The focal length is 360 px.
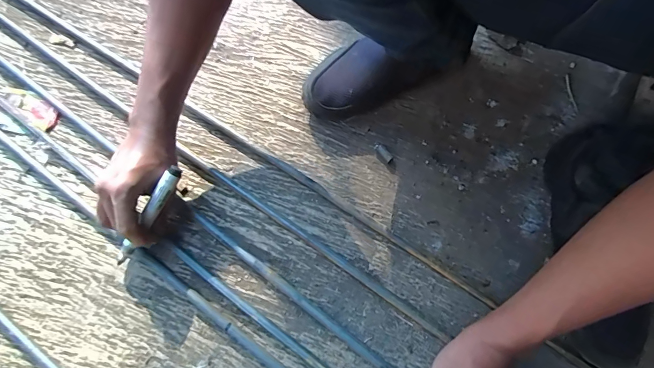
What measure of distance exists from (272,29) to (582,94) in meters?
0.478

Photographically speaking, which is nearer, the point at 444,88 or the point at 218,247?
the point at 218,247

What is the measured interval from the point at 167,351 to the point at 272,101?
341 millimetres

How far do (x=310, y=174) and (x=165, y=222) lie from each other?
0.623 feet

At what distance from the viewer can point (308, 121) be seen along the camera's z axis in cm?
50.7

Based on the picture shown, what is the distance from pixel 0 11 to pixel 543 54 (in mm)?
860

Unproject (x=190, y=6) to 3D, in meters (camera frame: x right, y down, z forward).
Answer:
(-0.139, -0.181, 0.367)

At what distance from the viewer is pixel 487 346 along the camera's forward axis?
0.326m

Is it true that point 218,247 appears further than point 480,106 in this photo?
No

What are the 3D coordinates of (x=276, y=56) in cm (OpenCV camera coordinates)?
(-7.7, -19.4, 54.8)

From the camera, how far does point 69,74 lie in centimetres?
52.6

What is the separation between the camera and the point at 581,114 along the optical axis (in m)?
0.519

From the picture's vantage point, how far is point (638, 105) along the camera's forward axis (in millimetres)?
464

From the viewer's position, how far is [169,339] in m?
0.405

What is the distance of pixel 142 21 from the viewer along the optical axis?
56.9cm

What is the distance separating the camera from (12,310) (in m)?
0.414

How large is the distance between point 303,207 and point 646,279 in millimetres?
331

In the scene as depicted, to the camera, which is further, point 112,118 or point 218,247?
point 112,118

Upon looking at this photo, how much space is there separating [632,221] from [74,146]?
2.004 ft

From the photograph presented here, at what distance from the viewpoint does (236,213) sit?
1.500 feet

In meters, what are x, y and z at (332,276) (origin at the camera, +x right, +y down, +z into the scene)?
(0.006, 0.110, 0.432)
